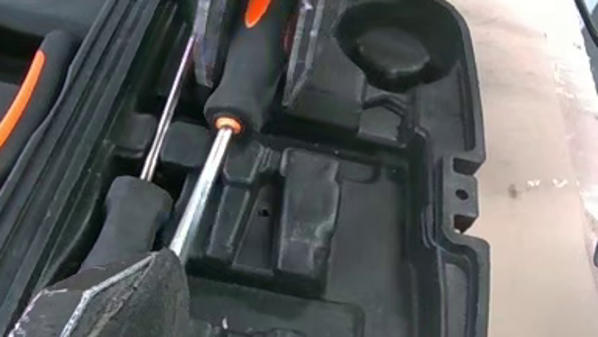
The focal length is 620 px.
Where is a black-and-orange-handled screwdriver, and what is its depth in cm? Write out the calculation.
Position in the image: (242, 103)
Opposite edges: (208, 102), (265, 124)
Apparent size = sqrt((265 - 208)^2 + (124 - 102)^2) = 61 px
Real size ≈ 2.2 cm
Depth = focal length * real size / apparent size = 620 * 2.2 / 61 = 22.4 cm
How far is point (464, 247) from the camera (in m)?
0.21
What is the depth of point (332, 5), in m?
0.23
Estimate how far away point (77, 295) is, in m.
0.07
